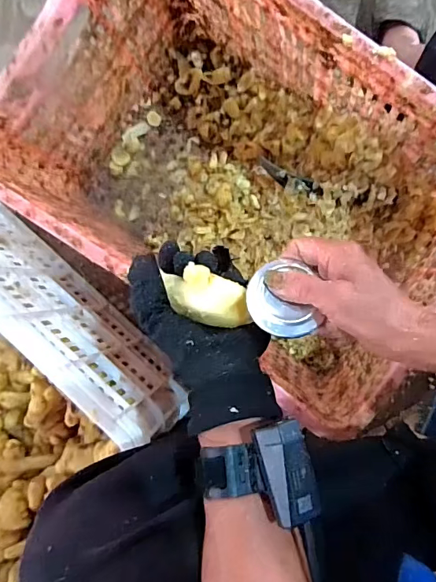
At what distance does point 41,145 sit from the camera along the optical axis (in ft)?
1.983

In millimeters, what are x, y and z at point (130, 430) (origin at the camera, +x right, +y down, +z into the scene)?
(-93, 156, 503)

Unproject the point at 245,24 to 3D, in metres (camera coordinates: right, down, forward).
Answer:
(0.039, -0.327, 0.568)

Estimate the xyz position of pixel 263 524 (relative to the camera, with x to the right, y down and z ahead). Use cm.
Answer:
(3.4, 16.7, 30.7)

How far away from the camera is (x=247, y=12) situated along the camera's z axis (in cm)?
53.7

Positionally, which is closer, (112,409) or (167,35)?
(112,409)

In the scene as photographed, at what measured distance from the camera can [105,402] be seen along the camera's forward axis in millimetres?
523

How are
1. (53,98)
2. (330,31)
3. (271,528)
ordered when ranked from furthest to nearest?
(53,98) > (330,31) > (271,528)

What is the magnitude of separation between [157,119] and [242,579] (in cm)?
65.2

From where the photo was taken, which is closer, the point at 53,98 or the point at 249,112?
the point at 53,98

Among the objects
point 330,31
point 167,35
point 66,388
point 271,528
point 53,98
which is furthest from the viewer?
point 167,35

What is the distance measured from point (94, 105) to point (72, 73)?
2.90 inches

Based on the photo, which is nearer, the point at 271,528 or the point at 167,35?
the point at 271,528

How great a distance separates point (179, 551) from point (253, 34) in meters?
0.579

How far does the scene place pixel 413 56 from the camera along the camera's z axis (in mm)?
580

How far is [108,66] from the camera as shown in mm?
607

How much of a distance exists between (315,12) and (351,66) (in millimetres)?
64

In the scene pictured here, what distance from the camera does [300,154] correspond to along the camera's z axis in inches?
25.01

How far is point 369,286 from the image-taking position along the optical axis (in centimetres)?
29.7

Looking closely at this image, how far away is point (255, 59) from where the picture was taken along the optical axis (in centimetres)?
64.9

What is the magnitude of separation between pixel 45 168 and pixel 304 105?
37.2cm

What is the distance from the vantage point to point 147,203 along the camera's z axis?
0.753m

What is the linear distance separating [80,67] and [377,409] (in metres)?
0.522
